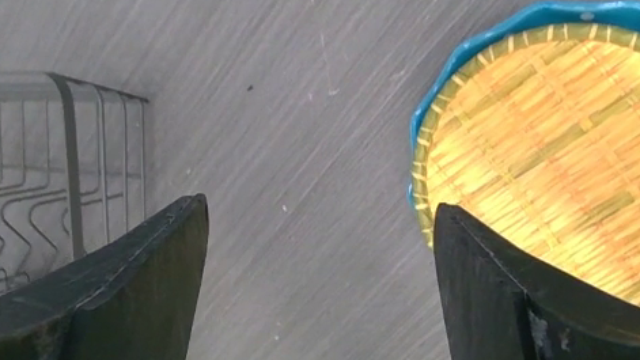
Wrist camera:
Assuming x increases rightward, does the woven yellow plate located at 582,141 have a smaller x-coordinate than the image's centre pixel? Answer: no
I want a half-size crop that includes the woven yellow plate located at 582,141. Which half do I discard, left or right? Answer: left
